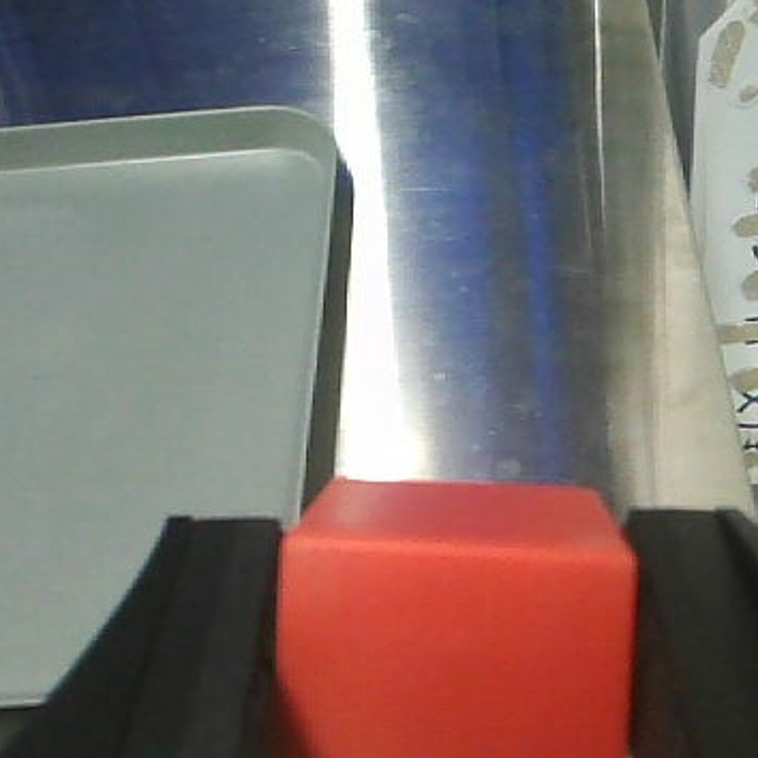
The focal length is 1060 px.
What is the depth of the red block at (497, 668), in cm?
9.7
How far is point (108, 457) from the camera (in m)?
0.34
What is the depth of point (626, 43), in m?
0.47
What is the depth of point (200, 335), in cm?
37.5
